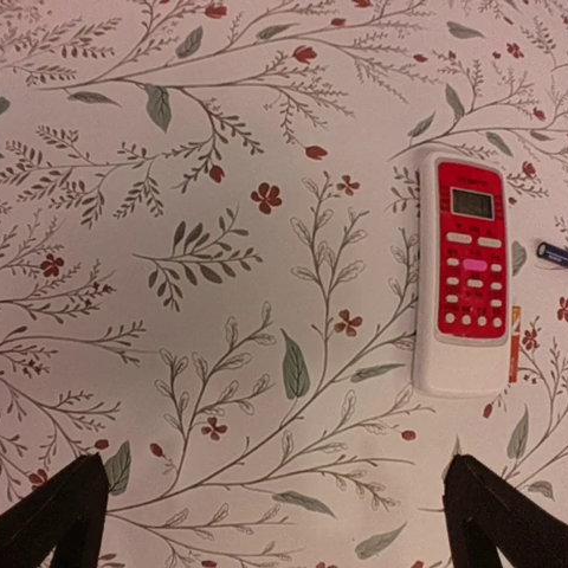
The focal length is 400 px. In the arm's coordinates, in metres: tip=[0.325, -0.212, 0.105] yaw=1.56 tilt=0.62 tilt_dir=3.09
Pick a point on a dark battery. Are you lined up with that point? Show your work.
Dark battery: pixel (566, 257)
Going straight down, the gripper lands at: (269, 421)
Error right in the image ~ 0.182 m
Error up in the image ~ 0.085 m
Image right, in the arm's axes = (cos(yaw), sin(yaw)) = (cos(1.56), sin(1.56)) = (0.011, 1.000)
Image up, in the arm's axes = (-sin(yaw), cos(yaw)) = (-1.000, 0.011)
Move = error right * image right + error up * image up = 0.182 * (0.011, 1.000) + 0.085 * (-1.000, 0.011) = (-0.083, 0.183) m
New position = tip + move = (0.325, -0.212) + (-0.083, 0.183) = (0.242, -0.029) m
Distance to move = sqrt((-0.083)**2 + 0.183**2) = 0.201 m
Lined up (within 0.02 m)? 0.201 >= 0.02, so no
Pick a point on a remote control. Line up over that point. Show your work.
Remote control: pixel (471, 275)
Going straight down, the gripper lands at: (269, 421)
Error right in the image ~ 0.104 m
Error up in the image ~ 0.072 m
Image right, in the arm's axes = (cos(yaw), sin(yaw)) = (cos(1.56), sin(1.56)) = (0.011, 1.000)
Image up, in the arm's axes = (-sin(yaw), cos(yaw)) = (-1.000, 0.011)
Move = error right * image right + error up * image up = 0.104 * (0.011, 1.000) + 0.072 * (-1.000, 0.011) = (-0.071, 0.105) m
New position = tip + move = (0.325, -0.212) + (-0.071, 0.105) = (0.254, -0.107) m
Distance to move = sqrt((-0.071)**2 + 0.105**2) = 0.127 m
Already lined up (within 0.02 m)? 0.127 >= 0.02, so no
